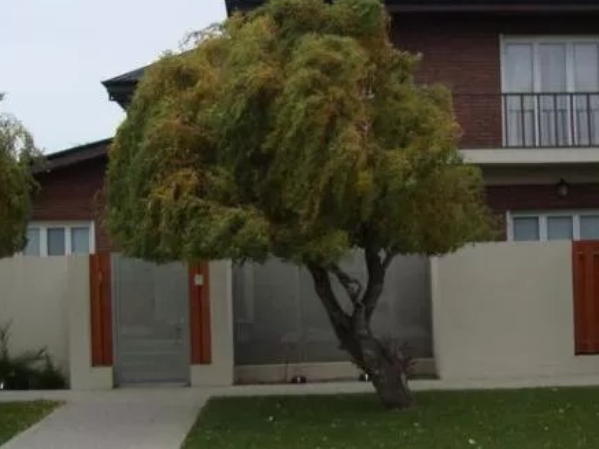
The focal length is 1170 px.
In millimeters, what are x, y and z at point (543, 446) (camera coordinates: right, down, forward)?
(2380, 2175, 11188)

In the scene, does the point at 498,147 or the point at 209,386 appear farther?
the point at 498,147

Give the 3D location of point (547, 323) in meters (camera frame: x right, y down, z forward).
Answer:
(3.58, 1.43, 16.57)

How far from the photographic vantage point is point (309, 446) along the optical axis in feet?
37.9

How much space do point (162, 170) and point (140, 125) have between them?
0.91 metres

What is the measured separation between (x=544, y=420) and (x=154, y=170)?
16.5 feet

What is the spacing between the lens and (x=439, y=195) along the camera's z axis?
1247cm

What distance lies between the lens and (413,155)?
1193cm

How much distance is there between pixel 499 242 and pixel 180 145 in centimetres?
633

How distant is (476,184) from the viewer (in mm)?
13154

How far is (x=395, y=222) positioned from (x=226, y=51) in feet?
8.87

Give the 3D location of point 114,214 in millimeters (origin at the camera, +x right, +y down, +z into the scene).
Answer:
(-2009, -108, 12945)

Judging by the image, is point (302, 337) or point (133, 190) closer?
point (133, 190)

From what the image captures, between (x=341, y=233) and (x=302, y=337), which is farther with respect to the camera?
(x=302, y=337)

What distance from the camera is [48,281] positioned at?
17.4 m

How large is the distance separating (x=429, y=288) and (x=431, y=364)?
1143 millimetres

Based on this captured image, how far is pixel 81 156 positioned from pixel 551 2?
885 centimetres

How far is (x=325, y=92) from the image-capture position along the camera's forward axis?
459 inches

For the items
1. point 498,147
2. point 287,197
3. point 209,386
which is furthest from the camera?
point 498,147

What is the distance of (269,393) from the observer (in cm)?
1546

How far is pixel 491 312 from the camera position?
16.6m

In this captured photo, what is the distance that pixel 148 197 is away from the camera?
12239 millimetres

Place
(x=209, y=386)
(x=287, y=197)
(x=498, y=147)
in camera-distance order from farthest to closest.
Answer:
(x=498, y=147) > (x=209, y=386) > (x=287, y=197)
